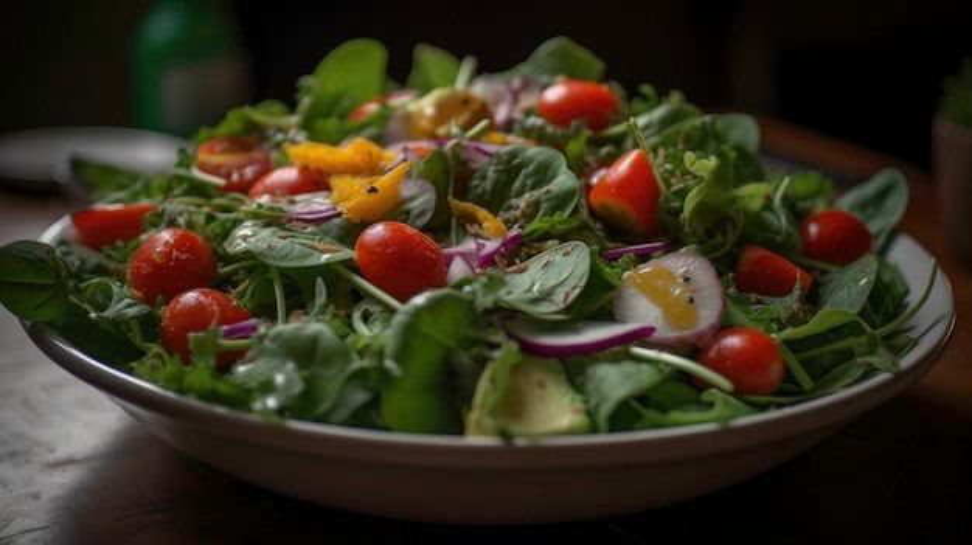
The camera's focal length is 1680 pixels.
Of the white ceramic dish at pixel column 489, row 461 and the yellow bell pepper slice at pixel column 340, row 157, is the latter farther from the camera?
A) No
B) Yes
B

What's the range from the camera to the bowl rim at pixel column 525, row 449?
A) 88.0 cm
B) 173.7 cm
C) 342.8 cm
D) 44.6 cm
D

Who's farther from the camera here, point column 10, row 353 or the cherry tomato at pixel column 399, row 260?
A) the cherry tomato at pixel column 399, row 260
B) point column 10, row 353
B

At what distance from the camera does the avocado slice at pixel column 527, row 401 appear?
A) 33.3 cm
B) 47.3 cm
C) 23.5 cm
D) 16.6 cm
B

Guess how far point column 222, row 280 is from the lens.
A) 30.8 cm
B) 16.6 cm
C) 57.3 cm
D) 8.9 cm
C

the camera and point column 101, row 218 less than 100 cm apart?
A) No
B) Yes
B

